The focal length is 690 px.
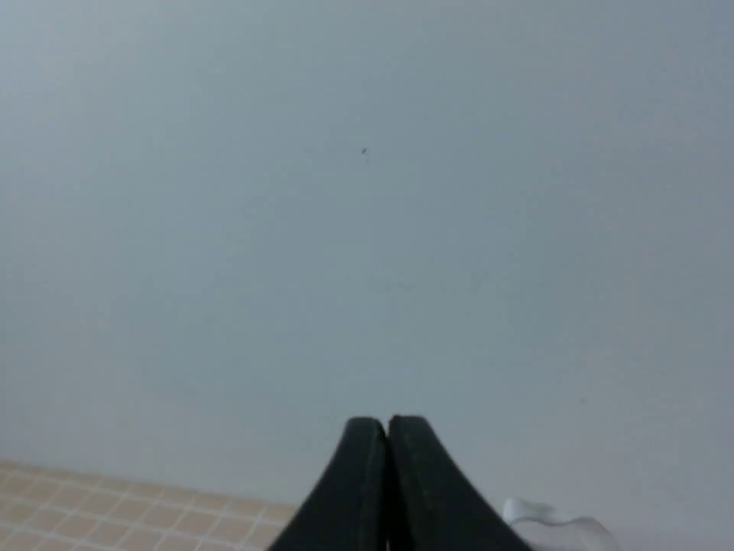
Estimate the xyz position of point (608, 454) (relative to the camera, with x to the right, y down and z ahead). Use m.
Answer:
(0.194, 0.144, 0.562)

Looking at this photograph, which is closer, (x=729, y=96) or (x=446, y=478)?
(x=446, y=478)

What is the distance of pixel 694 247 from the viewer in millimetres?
464

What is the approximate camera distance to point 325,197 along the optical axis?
50.3 cm

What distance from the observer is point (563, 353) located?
1.731ft

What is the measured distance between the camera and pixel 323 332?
0.567m

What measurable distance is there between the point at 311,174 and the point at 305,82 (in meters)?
0.065

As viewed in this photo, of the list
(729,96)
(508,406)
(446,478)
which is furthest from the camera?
(508,406)

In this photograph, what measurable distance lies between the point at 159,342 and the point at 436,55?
349mm

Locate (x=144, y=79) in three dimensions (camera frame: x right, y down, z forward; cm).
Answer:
(-15.7, -13.8, 48.8)

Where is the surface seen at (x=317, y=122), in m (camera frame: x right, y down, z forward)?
(-0.034, -0.105, 0.475)

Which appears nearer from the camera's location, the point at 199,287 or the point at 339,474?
the point at 339,474

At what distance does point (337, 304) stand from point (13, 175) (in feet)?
0.925

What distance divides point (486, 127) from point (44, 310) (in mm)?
426

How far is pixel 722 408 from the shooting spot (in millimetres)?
521

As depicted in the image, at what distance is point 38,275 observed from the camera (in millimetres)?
603

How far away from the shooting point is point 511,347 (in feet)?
1.753

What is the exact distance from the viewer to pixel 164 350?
24.23 inches

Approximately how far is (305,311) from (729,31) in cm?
34.4

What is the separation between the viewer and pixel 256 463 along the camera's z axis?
2.172 ft

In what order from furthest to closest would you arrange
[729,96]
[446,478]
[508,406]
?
[508,406], [729,96], [446,478]

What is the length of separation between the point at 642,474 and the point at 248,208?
1.239 ft
